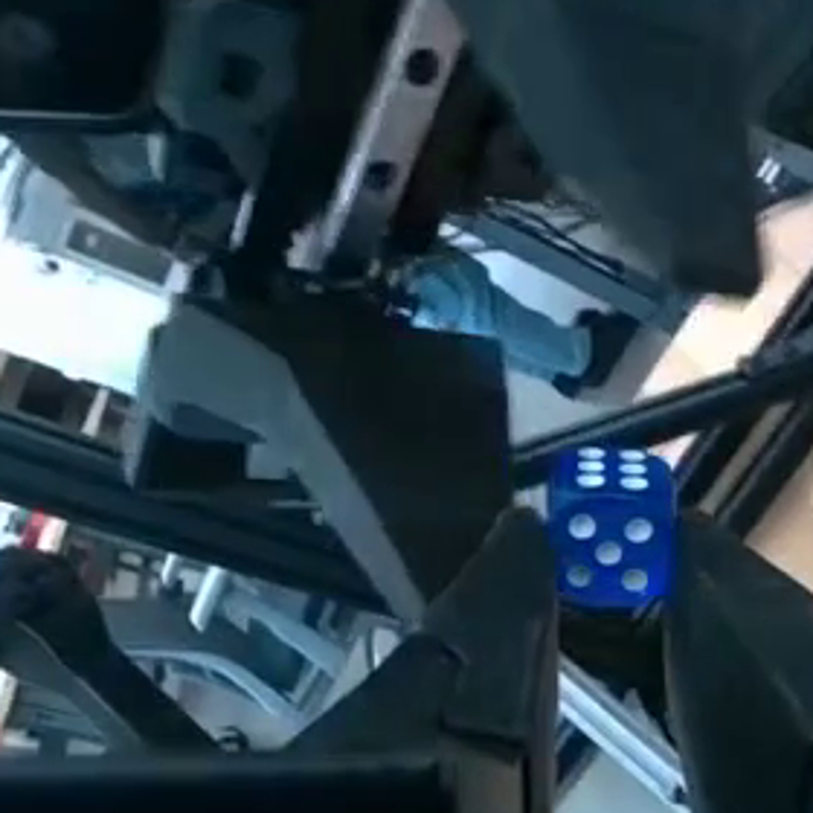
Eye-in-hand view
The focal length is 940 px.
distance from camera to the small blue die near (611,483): 4 in
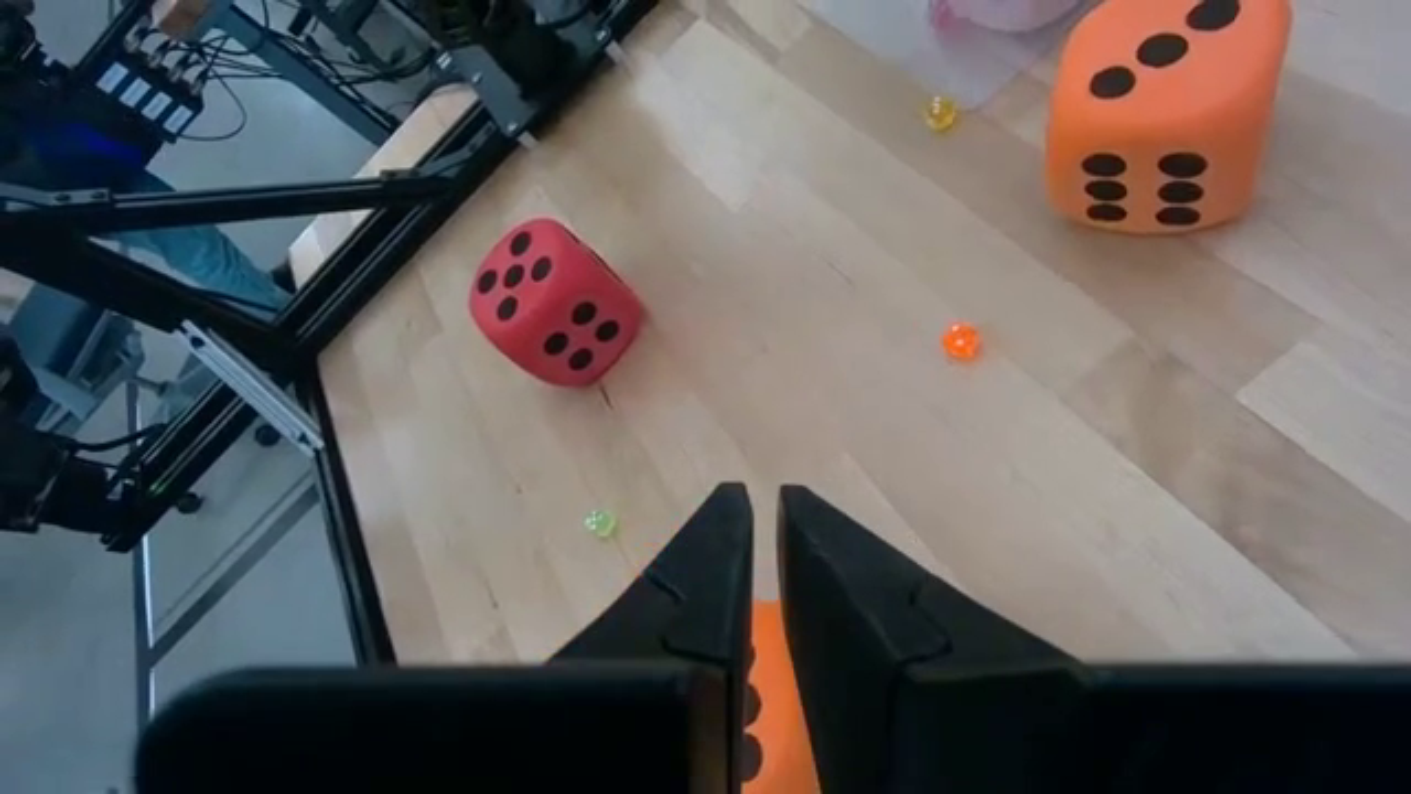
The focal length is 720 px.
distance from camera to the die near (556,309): 17 in
